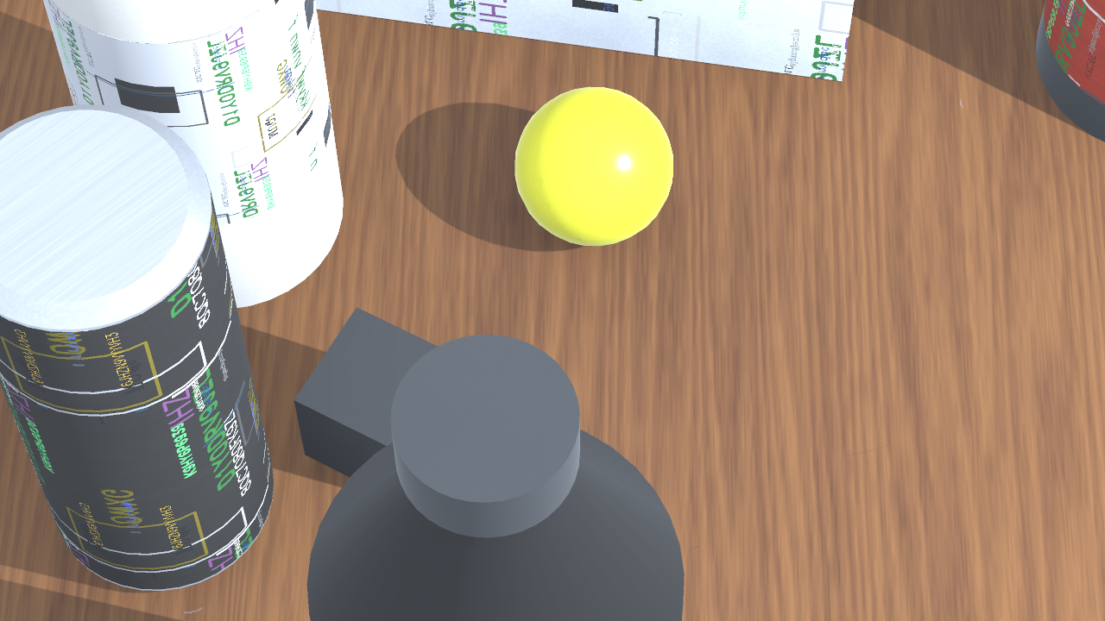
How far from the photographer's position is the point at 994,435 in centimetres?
65.2

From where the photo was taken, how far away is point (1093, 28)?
26.11 inches

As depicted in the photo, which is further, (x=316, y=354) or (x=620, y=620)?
(x=316, y=354)

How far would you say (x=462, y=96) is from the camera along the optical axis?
703mm

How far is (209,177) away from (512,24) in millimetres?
121

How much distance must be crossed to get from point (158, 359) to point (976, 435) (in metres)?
0.216

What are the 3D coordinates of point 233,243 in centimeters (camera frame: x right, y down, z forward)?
(-7.7, -1.6, 64.5)

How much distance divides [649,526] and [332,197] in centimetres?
22.2

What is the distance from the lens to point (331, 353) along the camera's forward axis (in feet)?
2.074

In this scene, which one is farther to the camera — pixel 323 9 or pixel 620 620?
pixel 323 9

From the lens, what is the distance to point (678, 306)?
26.41 inches

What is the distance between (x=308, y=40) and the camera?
23.92 inches

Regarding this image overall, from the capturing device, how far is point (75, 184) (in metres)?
0.531

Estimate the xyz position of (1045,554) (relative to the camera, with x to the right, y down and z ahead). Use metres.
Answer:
(0.118, 0.058, 0.636)

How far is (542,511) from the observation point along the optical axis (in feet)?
1.392

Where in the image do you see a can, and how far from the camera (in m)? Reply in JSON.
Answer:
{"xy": [127, 348], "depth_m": 0.530}

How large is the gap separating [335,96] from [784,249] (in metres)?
0.126

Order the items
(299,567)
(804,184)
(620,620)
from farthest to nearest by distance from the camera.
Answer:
(804,184)
(299,567)
(620,620)
